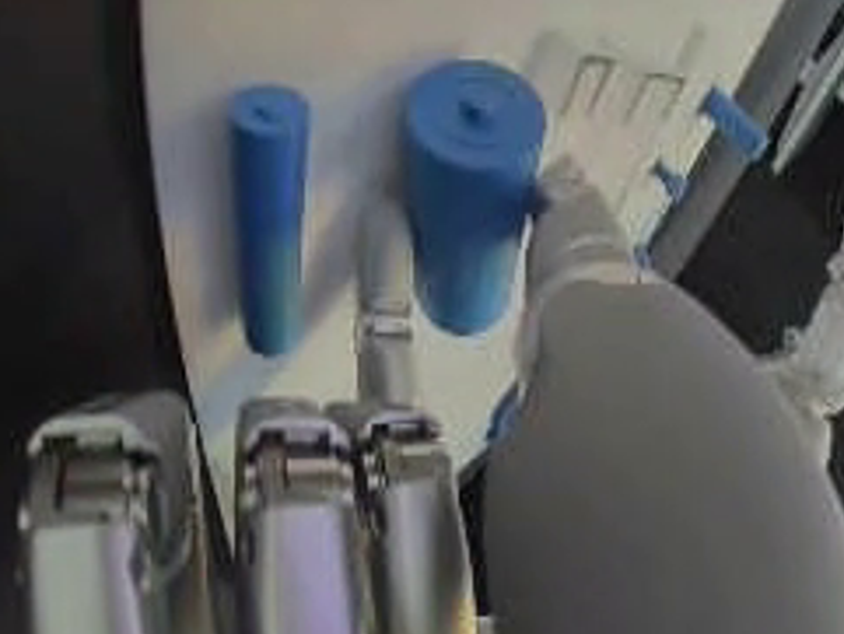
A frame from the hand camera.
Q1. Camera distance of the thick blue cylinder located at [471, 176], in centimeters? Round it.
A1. I'd estimate 10 cm.

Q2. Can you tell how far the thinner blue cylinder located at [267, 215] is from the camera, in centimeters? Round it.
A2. Its depth is about 8 cm.

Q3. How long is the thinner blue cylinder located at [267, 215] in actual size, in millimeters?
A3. 49 mm or so.

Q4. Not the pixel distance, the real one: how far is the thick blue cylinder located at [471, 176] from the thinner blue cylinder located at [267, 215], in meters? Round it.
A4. Estimated: 0.04 m.

